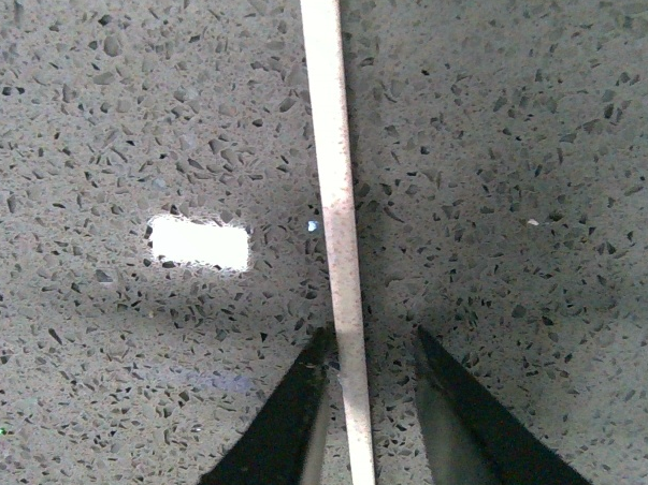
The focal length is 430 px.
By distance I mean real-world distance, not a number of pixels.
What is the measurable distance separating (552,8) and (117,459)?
5.87 inches

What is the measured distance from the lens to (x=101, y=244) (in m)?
0.099

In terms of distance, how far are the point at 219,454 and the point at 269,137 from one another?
0.274 feet

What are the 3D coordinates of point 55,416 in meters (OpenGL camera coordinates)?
(-0.072, -0.047, -0.114)

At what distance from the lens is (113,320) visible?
0.105 m

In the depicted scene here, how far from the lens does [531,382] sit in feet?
0.336

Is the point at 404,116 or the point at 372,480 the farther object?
the point at 372,480

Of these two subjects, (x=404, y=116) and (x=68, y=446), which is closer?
(x=404, y=116)

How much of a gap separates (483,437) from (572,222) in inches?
2.00

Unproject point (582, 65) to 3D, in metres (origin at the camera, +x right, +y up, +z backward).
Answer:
(0.050, 0.034, -0.082)

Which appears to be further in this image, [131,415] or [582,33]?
[131,415]

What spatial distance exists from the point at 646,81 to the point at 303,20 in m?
0.068

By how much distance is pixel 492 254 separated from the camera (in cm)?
9.4

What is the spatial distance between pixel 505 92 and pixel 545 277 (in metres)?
0.041

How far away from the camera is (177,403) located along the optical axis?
110 millimetres

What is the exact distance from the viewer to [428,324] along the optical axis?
100 mm

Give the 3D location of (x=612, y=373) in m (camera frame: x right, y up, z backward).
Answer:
(0.068, -0.031, -0.100)

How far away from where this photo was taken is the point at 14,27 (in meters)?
0.088

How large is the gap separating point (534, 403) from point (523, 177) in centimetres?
5.6

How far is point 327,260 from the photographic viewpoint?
97mm

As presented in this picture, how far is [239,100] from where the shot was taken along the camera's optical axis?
3.48 inches
